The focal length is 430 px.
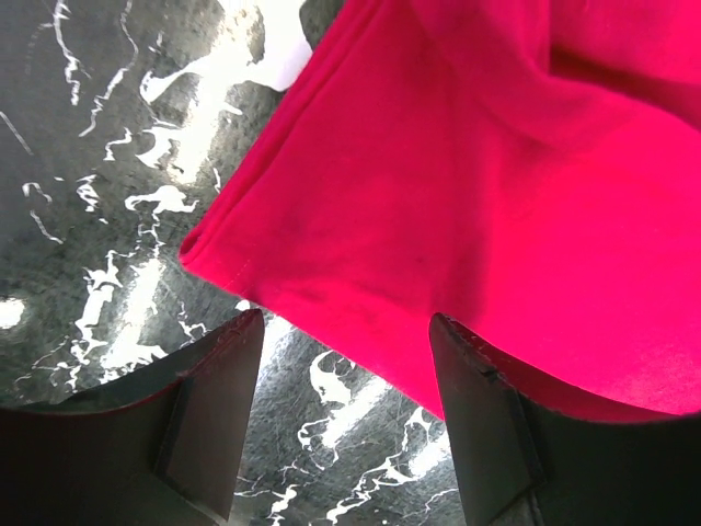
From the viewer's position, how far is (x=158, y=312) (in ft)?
0.54

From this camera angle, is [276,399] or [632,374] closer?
[632,374]

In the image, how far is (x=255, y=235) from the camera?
13.4cm

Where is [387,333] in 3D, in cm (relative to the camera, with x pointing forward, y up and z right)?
(15.8, -2.5, 1.3)

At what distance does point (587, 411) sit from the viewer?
0.07m

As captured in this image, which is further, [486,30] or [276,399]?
[276,399]

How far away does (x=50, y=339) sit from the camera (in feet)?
0.58

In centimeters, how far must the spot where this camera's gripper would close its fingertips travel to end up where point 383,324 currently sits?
1.5

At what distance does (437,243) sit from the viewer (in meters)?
0.14

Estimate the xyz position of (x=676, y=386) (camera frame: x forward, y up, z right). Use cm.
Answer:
(16.6, -4.7, 12.7)

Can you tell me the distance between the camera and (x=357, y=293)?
14.7 cm

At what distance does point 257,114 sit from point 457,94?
2.17 inches

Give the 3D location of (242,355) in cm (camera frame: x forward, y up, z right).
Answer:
(12.1, -2.5, -3.1)

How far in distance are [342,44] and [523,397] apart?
0.294 feet

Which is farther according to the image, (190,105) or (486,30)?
(190,105)

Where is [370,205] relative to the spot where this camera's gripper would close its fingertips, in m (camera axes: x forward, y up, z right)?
(-0.021, 0.038, 0.007)

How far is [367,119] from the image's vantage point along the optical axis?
114 mm

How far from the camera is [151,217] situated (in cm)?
14.1

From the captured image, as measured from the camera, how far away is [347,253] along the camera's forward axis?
0.14m

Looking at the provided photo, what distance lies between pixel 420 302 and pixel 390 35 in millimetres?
84

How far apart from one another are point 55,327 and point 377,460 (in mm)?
161

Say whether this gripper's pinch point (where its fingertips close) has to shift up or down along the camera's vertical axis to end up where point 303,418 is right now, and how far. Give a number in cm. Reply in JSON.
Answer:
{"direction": "down", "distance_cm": 5.2}

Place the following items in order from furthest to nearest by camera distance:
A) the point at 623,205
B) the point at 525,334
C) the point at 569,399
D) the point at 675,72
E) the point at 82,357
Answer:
1. the point at 82,357
2. the point at 525,334
3. the point at 623,205
4. the point at 675,72
5. the point at 569,399

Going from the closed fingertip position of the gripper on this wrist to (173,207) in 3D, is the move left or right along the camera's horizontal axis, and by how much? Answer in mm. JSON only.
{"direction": "left", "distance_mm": 56}

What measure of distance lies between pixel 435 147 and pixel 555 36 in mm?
38

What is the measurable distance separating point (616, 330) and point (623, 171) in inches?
2.53

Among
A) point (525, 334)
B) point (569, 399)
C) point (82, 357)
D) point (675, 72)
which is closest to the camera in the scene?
point (569, 399)
